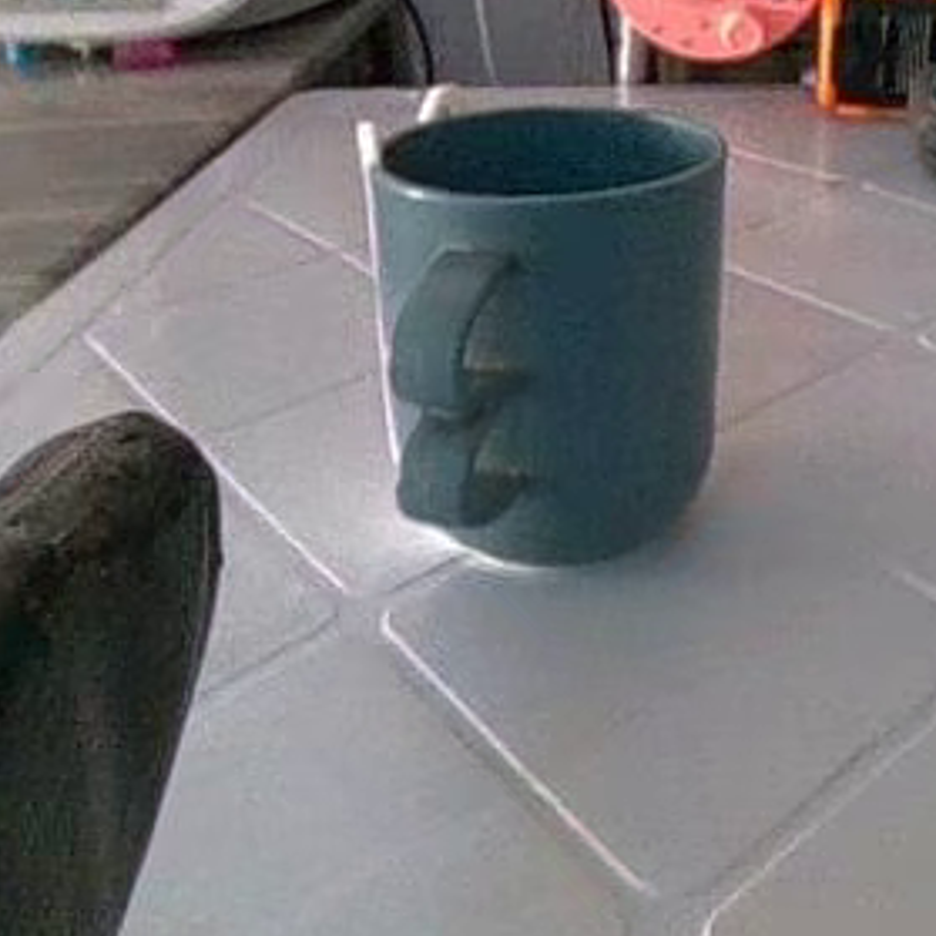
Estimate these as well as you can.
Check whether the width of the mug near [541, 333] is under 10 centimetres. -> yes
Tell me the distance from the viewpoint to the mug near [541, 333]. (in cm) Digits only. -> 26.4
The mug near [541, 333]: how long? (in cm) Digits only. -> 10.9
